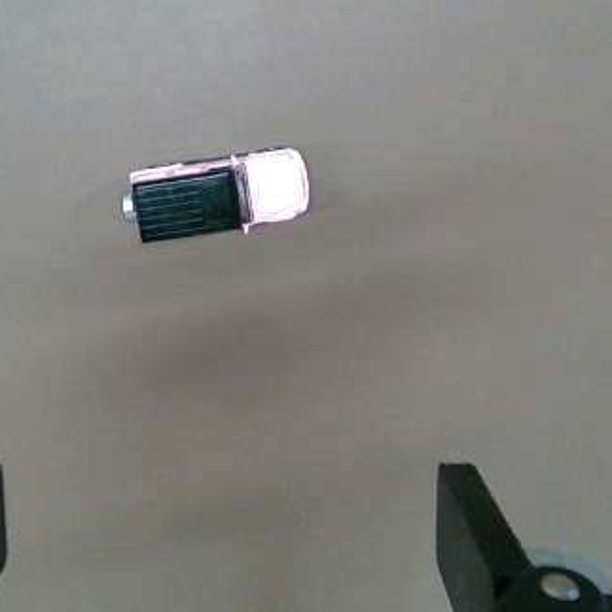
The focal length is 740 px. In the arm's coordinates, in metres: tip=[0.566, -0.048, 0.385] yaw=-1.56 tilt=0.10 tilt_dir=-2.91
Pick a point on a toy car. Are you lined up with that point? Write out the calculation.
Toy car: at (220, 198)
Going straight down, the gripper lands at: (242, 198)
Error right in the picture ~ -0.015 m
Error up in the picture ~ 0.001 m
Picture right, in the arm's axes = (cos(yaw), sin(yaw)) = (cos(-1.56), sin(-1.56)) = (0.011, -1.000)
Picture up, in the arm's axes = (-sin(yaw), cos(yaw)) = (1.000, 0.011)
Move = error right * picture right + error up * picture up = -0.015 * (0.011, -1.000) + 0.001 * (1.000, 0.011) = (0.001, 0.015) m
Target = tip + move = (0.566, -0.048) + (0.001, 0.015) = (0.567, -0.033) m
Distance to move = sqrt(0.001**2 + 0.015**2) = 0.015 m
Lined up (within 0.02 m)? 0.015 < 0.02, so yes
